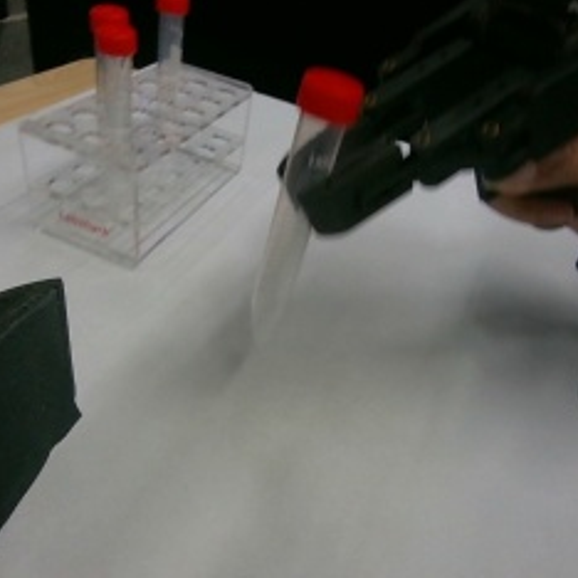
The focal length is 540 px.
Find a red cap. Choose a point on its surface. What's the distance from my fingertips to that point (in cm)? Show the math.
Where the fingertips would meet: pixel (322, 318), depth ≈ 11.4 cm
Red cap: pixel (329, 90), depth ≈ 17.2 cm
Ahead = object depth - fingertip depth = 17.2 - 11.4 = 5.8 cm
Right of the fingertips ≈ 0.7 cm
Down from the fingertips ≈ -6.9 cm
Straight-line distance = √(ahead² + right² + down²) = √(5.8² + 0.7² + (-6.9)²) = 9.0 cm
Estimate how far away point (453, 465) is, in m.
0.262
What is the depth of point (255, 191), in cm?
43.3
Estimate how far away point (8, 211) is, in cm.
36.2
